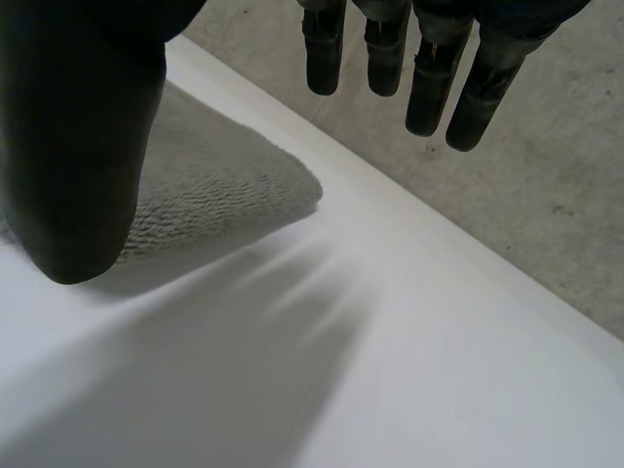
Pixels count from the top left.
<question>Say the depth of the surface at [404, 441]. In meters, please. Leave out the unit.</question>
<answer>0.180</answer>
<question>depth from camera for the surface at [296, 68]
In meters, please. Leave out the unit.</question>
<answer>0.681</answer>
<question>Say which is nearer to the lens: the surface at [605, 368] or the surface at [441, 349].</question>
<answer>surface at [441, 349]</answer>
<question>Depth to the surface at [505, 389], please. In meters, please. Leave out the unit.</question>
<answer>0.270</answer>
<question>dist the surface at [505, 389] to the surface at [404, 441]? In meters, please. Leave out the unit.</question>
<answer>0.131</answer>
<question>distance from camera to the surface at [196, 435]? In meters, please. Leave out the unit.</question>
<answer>0.137</answer>
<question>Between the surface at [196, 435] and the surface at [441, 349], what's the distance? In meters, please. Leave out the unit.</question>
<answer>0.190</answer>
